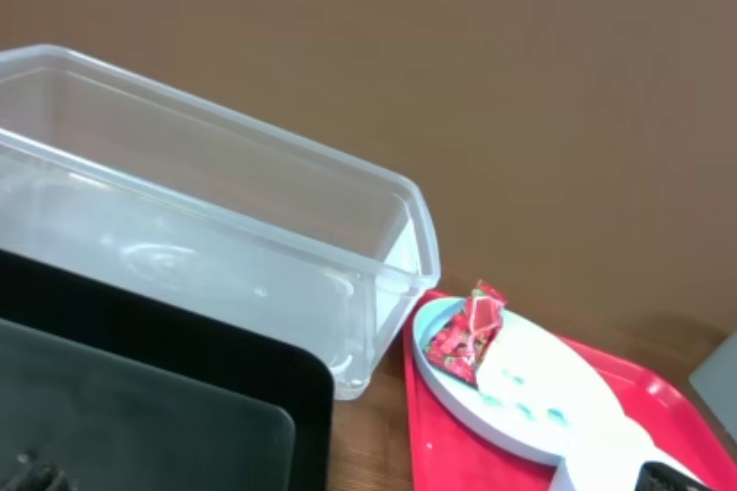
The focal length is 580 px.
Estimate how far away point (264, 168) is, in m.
0.488
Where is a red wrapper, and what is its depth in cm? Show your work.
Location: (454, 350)
Edges: (450, 320), (491, 340)
Size in pixels = √((491 − 450)² + (340 − 320)²) = 46 px
Actual size ≈ 3.8 cm
Depth = focal length × actual size / size in pixels = 580 × 3.8 / 46 = 47.9 cm
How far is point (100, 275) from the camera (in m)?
0.352
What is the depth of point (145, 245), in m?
0.335
